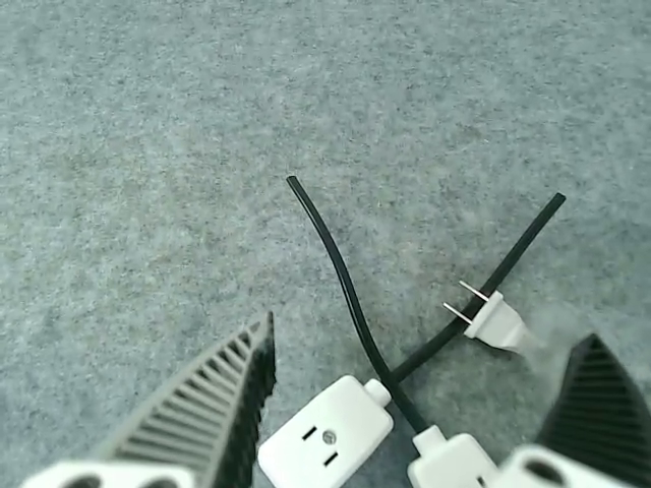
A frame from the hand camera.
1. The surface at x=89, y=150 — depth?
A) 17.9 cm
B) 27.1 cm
B) 27.1 cm
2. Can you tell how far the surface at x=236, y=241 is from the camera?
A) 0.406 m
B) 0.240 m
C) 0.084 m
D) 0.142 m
B) 0.240 m
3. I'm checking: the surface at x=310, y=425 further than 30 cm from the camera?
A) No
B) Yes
A) No
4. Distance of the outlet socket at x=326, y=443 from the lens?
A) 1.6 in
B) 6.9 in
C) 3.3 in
B) 6.9 in
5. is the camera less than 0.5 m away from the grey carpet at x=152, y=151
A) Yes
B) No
A) Yes
